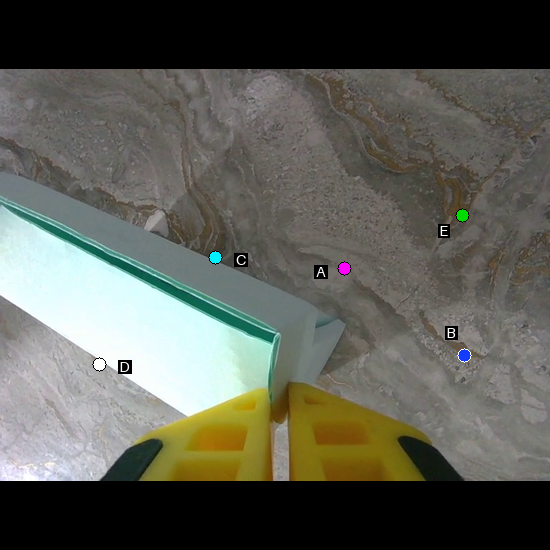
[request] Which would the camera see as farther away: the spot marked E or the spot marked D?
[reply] spot marked D
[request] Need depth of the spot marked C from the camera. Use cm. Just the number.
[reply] 23.3
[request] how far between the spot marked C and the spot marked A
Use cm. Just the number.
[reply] 8.8
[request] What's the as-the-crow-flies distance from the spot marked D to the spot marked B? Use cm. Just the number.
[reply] 24.9
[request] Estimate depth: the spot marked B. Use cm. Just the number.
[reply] 18.4
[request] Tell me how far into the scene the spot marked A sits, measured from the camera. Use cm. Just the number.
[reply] 20.6
